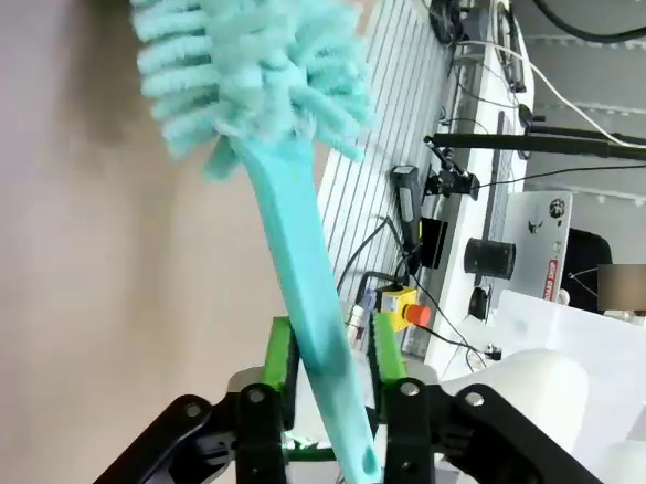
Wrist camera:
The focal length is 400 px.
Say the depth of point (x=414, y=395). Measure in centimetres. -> 10.2 cm
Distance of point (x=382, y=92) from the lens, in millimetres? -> 662 mm
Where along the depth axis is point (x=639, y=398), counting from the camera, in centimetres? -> 55.8 cm
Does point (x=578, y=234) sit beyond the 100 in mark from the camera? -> no
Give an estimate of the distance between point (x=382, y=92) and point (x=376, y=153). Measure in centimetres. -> 11.0 cm
